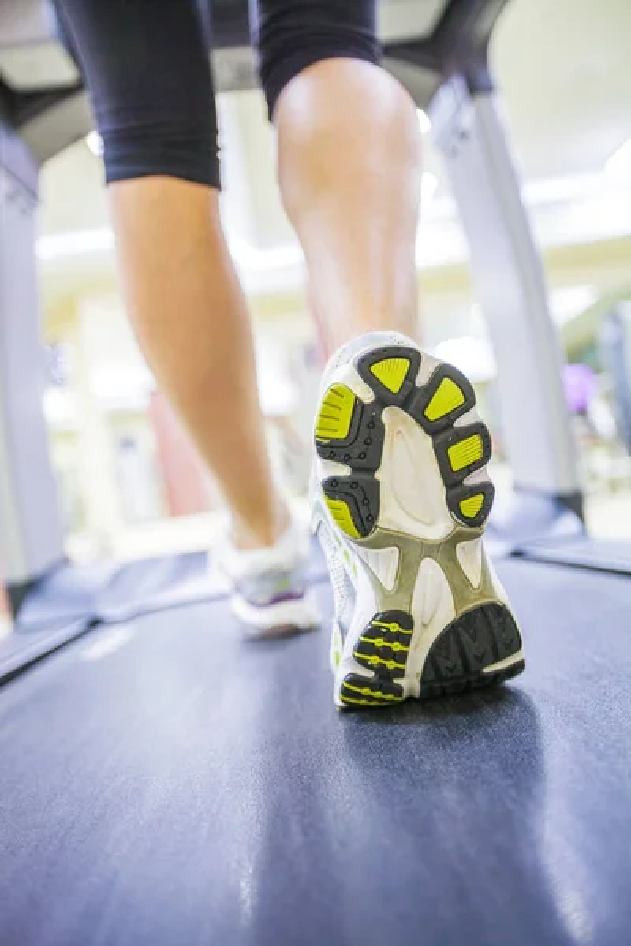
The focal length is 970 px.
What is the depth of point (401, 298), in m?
0.691
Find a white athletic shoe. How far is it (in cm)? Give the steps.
Location: (407, 528)
Edges: (382, 333), (426, 696)
Size in pixels = √((426 − 382)² + (696 − 333)²) = 366 px
Actual size ≈ 23.7 cm
Distance from the camera = focal length × actual size ÷ size in pixels = 970 × 23.7 ÷ 366 = 62.8 cm
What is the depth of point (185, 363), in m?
0.795
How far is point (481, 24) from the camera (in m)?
1.471
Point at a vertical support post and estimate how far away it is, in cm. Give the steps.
Location: (508, 290)
Edges: (458, 76), (578, 511)
Size in pixels = √((578 − 458)² + (511 − 76)²) = 451 px
Actual size ≈ 72.0 cm
Distance from the camera = focal length × actual size ÷ size in pixels = 970 × 72.0 ÷ 451 = 154.9 cm
